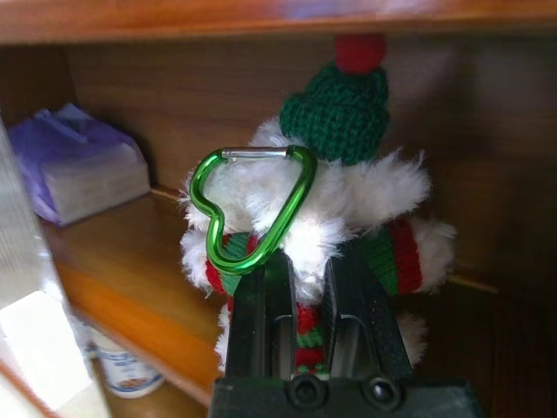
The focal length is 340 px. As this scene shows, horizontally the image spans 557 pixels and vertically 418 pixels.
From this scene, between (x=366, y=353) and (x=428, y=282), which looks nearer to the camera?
(x=366, y=353)

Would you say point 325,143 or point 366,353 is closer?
point 366,353

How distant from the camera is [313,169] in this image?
0.304 ft

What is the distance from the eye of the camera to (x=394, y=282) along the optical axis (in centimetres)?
10.9

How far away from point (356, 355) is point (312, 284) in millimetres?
23

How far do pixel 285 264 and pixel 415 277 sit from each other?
5.2 cm

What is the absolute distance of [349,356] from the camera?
7.4 centimetres

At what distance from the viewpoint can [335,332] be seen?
7.5 centimetres

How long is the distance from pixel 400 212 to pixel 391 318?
4.3 centimetres

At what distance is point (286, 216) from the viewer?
0.285ft

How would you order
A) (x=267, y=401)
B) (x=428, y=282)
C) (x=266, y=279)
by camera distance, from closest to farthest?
(x=267, y=401) → (x=266, y=279) → (x=428, y=282)

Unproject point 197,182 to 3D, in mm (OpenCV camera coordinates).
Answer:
(-23, -8, 104)

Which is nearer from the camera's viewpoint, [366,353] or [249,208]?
[366,353]

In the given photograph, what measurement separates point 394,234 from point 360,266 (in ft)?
0.104

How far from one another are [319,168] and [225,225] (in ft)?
0.107

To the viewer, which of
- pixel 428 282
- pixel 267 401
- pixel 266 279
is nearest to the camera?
pixel 267 401

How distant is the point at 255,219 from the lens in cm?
9.8

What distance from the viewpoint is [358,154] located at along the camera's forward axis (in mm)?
98

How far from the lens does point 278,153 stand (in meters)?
0.098

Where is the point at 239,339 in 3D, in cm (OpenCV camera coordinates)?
(-0.7, 2.7, 7.1)

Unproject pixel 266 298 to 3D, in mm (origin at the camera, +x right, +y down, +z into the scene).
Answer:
(-1, 20, 77)

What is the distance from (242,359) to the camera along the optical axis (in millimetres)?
68
